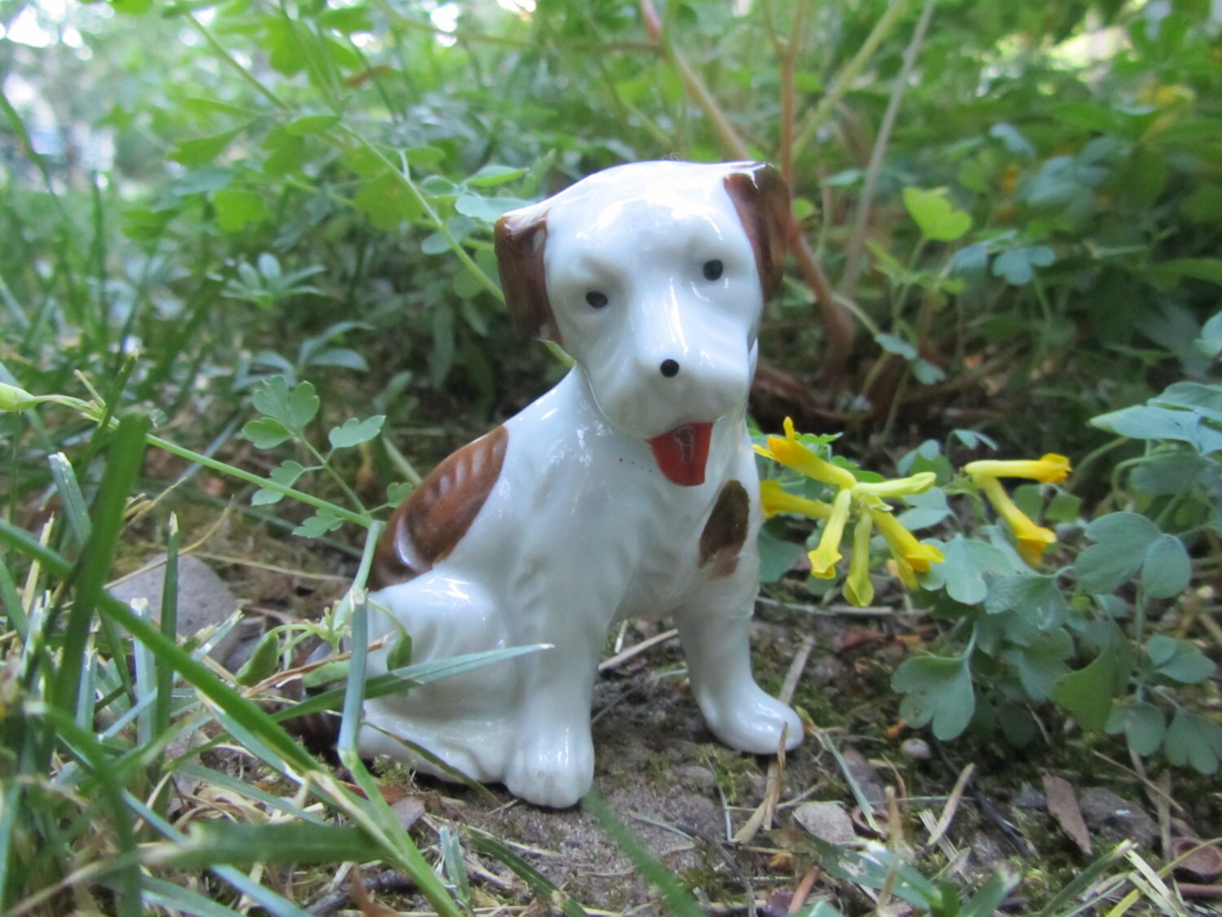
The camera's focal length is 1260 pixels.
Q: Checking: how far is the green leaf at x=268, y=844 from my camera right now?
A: Roughly 5.0 inches
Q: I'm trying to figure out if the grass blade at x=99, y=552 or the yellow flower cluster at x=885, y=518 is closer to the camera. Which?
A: The grass blade
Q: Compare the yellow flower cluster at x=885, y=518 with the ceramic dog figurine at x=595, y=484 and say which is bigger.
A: The ceramic dog figurine
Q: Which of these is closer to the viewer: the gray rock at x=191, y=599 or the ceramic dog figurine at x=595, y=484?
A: The ceramic dog figurine
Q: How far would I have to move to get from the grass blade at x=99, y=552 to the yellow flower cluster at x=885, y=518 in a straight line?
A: Roughly 4.1 inches
